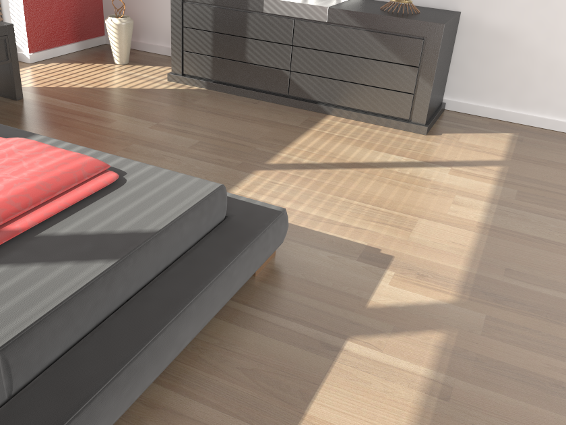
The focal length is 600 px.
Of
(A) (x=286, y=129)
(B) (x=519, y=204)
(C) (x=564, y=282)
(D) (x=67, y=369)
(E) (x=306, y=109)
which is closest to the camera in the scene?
(D) (x=67, y=369)

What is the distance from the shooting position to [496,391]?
163 centimetres

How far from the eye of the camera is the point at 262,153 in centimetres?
298

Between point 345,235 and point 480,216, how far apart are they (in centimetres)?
64

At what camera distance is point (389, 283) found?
205 cm

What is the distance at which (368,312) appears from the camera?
1.90m

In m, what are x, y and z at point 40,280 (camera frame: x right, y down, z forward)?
(-0.57, 0.16, 1.39)

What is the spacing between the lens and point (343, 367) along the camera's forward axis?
1.66 metres

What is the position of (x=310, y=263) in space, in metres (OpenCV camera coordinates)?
(0.10, 0.18, 2.12)

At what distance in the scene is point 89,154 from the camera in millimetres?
2056

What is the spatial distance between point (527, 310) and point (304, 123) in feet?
5.95

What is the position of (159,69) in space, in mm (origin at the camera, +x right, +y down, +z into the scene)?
(-875, -1013, 4211)

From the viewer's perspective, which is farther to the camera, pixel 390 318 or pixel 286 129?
pixel 286 129

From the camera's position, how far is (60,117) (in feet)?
10.6

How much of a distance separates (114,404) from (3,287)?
0.37 metres

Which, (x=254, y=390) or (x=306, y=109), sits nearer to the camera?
(x=254, y=390)

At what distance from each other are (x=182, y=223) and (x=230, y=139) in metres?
1.45

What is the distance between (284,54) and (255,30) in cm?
23

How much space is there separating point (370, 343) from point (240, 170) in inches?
49.6

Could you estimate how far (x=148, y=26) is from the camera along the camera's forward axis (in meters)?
4.55

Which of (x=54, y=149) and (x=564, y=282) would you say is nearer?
(x=54, y=149)

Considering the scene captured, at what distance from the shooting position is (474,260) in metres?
2.23

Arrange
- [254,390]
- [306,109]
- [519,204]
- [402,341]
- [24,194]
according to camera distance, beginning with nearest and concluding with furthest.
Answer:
[254,390] < [24,194] < [402,341] < [519,204] < [306,109]
